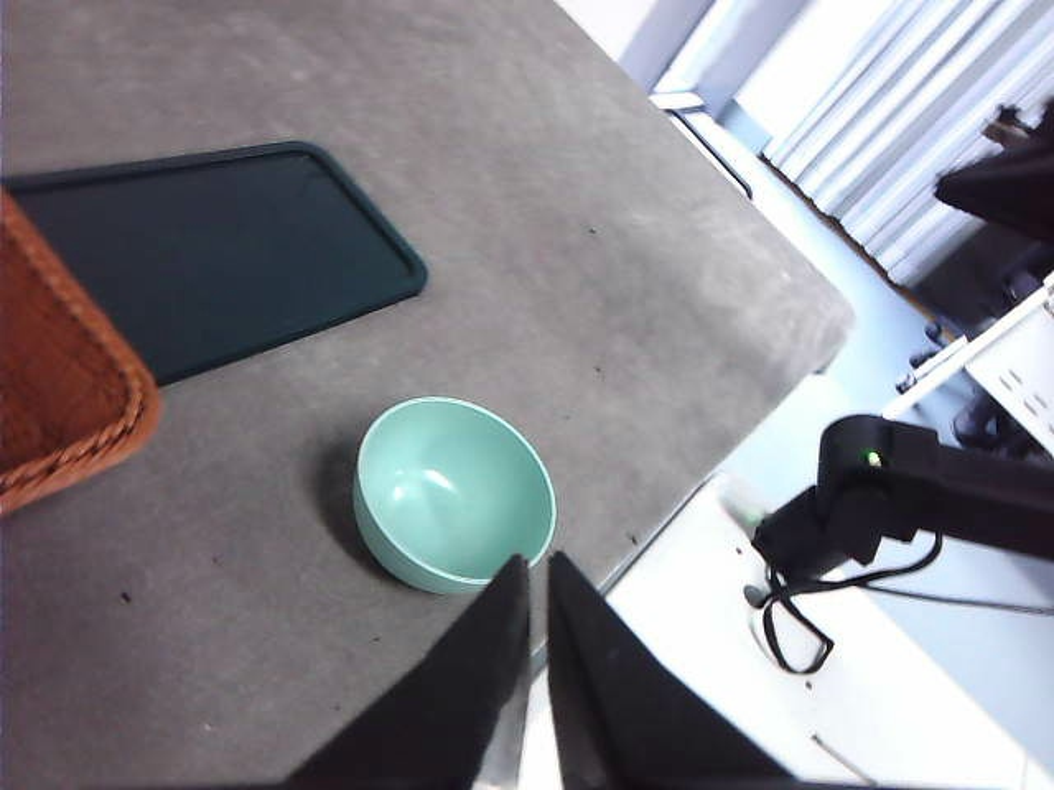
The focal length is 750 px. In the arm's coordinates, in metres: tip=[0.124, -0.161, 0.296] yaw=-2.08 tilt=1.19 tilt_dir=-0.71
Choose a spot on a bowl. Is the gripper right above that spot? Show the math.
Bowl: pixel (455, 497)
Spot straight below the gripper: below the image
Offset right in the image ≈ 0.072 m
Offset up in the image ≈ 0.220 m
Image right, in the arm's axes = (cos(yaw), sin(yaw)) = (cos(-2.08), sin(-2.08)) = (-0.487, -0.873)
Image up, in the arm's axes = (-sin(yaw), cos(yaw)) = (0.873, -0.487)
Move = offset right × image right + offset up × image up = 0.072 × (-0.487, -0.873) + 0.220 × (0.873, -0.487) = (0.157, -0.170) m
Target = tip + move = (0.124, -0.161) + (0.157, -0.170) = (0.281, -0.331) m
Length of the move = √(0.157² + (-0.170)²) = 0.231 m
Lined up (within 0.02 m)? 0.231 ≥ 0.02, so no
